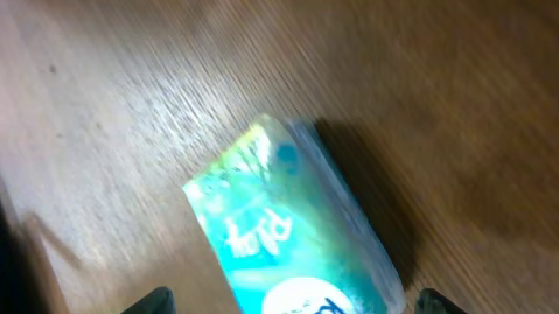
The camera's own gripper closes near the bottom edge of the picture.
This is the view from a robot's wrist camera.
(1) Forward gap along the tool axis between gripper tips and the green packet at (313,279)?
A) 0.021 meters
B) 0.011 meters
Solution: A
